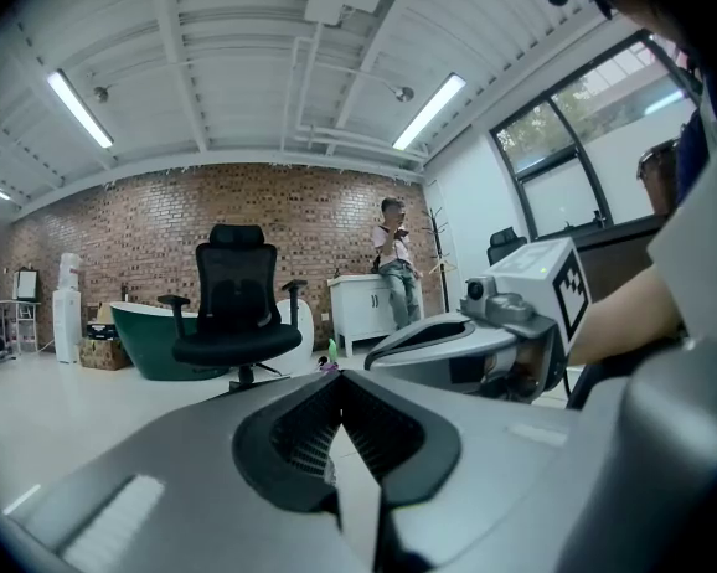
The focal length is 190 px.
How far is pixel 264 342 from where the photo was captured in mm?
632

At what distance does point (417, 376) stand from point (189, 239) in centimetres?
256.0

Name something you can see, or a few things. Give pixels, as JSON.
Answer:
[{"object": "white ceiling", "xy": [238, 44]}]

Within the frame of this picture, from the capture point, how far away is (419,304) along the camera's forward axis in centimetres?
195.1

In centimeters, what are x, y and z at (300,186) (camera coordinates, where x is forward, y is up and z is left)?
(223.4, 133.2, 75.0)

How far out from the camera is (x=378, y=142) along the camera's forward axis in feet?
7.319

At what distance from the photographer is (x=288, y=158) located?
2.153m

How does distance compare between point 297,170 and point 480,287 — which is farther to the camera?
point 297,170

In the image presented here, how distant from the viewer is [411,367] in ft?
0.374

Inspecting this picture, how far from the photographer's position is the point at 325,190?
2367 millimetres

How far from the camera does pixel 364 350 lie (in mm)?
1938

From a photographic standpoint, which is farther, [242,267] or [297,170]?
[297,170]

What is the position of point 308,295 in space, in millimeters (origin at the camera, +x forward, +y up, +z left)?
(2135, -110, 586)

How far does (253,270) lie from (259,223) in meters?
1.231

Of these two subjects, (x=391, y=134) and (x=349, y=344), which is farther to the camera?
(x=391, y=134)

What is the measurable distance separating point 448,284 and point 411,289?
3.793 feet

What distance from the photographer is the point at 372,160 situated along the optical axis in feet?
9.106

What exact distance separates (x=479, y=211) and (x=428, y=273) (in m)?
1.162
